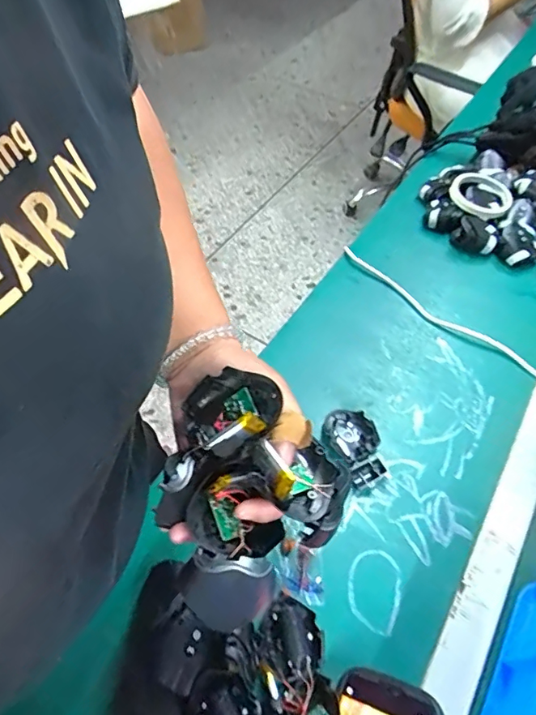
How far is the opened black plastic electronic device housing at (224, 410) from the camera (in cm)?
28.7
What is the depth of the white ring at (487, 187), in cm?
73.4
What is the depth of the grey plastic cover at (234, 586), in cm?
27.3
